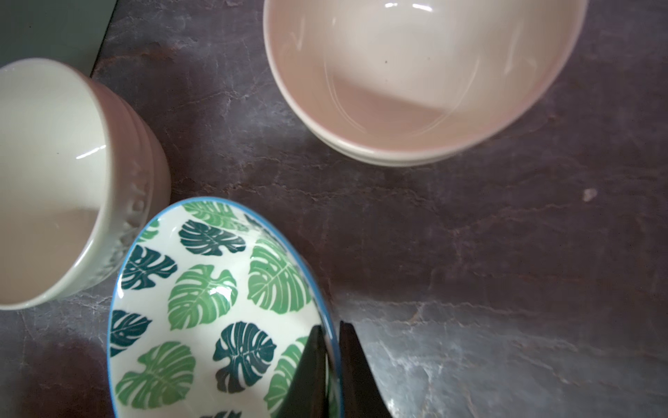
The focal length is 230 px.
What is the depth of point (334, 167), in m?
0.15
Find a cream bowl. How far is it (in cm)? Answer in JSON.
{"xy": [404, 80], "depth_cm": 14.0}
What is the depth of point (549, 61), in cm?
7.7
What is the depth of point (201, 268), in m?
0.13
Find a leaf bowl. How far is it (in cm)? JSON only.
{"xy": [219, 307], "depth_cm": 14.0}
